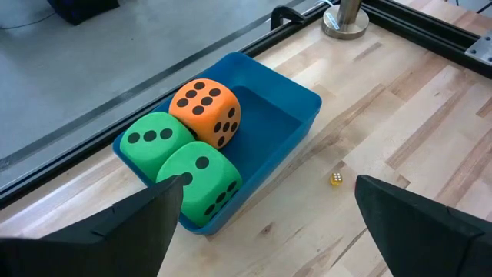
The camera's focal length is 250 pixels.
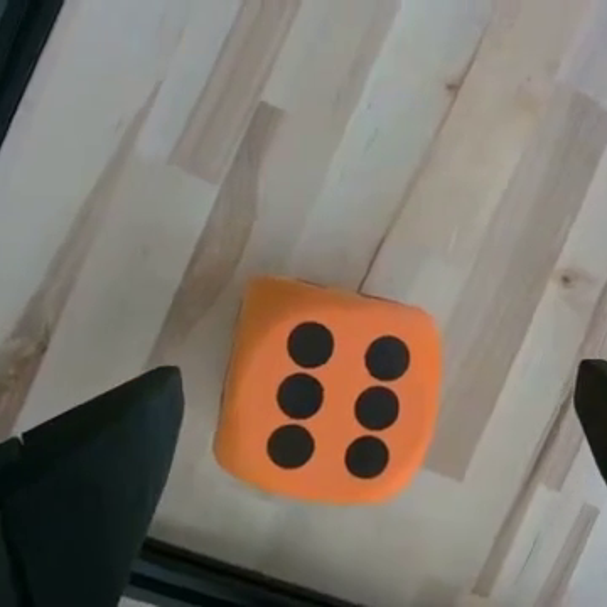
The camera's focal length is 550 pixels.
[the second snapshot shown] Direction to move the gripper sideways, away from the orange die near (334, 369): right.
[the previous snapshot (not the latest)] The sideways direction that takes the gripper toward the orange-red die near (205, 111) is left.
